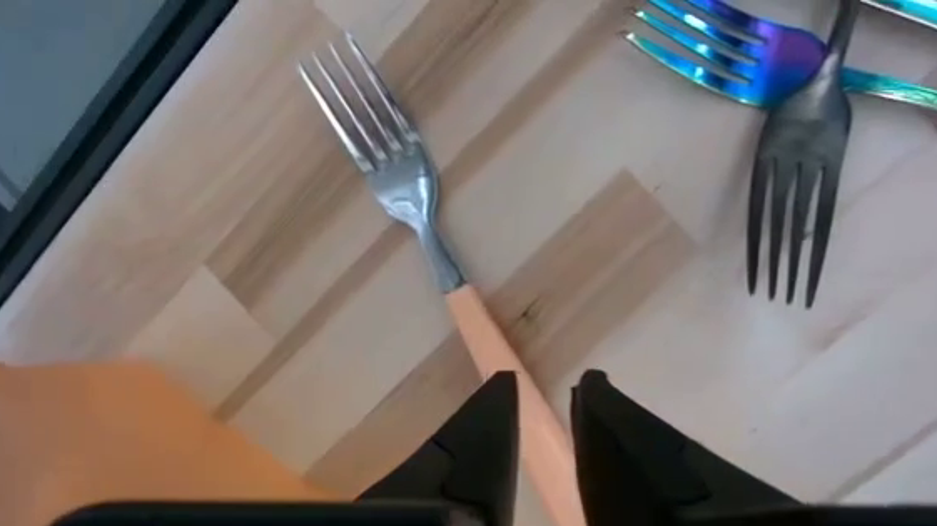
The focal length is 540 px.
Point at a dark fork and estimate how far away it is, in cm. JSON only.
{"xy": [807, 126], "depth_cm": 16.7}
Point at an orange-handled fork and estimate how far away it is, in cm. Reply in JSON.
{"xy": [373, 126], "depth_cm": 19.0}
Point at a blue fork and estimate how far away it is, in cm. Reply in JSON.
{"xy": [755, 59], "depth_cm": 16.6}
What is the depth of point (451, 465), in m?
0.067
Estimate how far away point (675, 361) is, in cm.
18.4
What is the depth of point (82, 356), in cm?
22.0
